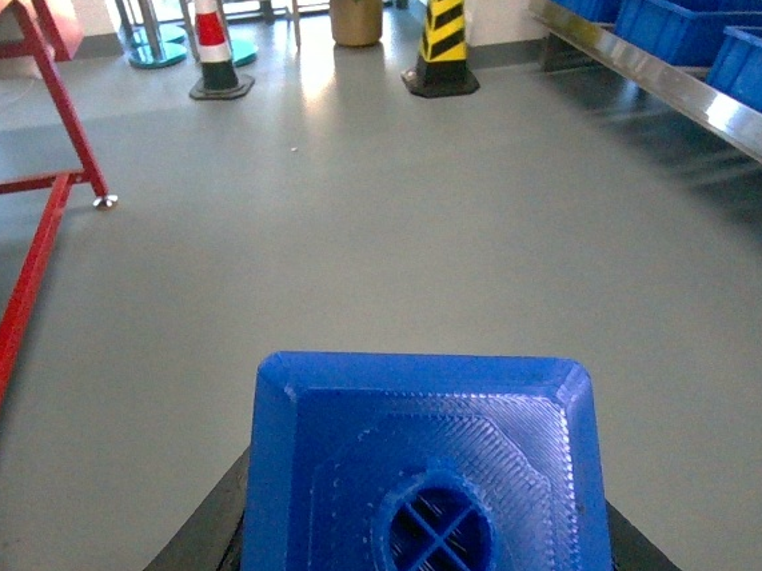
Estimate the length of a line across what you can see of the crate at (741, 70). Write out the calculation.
Actual size ≈ 20.2 cm
Endpoints: (741, 27), (741, 102)
Apparent size = 102 - 27 = 75 px
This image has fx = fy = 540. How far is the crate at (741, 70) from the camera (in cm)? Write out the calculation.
Depth = focal length × actual size / apparent size = 540 × 20.2 / 75 = 145.4 cm
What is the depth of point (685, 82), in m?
1.651
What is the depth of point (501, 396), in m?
0.066
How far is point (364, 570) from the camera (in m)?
0.061
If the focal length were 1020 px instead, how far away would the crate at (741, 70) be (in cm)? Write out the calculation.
Depth = focal length × actual size / apparent size = 1020 × 20.2 / 75 = 274.7 cm
